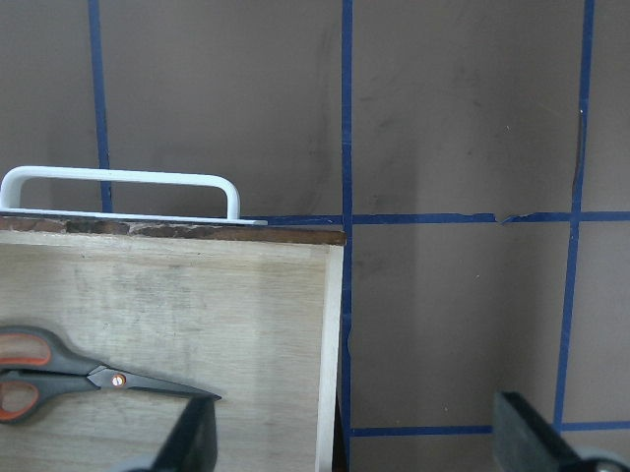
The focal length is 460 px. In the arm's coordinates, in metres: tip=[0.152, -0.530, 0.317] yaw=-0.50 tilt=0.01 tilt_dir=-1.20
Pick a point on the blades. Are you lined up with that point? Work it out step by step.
Blades: at (147, 383)
Spot straight below the gripper: (332, 293)
Offset right in the picture ≈ -0.145 m
Offset up in the picture ≈ -0.073 m
Picture right, in the arm's axes = (cos(yaw), sin(yaw)) = (cos(-0.50), sin(-0.50)) = (0.878, -0.479)
Picture up, in the arm's axes = (-sin(yaw), cos(yaw)) = (0.479, 0.878)
Move = offset right × picture right + offset up × picture up = -0.145 × (0.878, -0.479) + (-0.073) × (0.479, 0.878) = (-0.162, 0.005) m
New position = tip + move = (0.152, -0.530) + (-0.162, 0.005) = (-0.010, -0.525) m
Length of the move = √((-0.162)² + 0.005²) = 0.162 m
Lined up (within 0.02 m)? 0.162 ≥ 0.02, so no
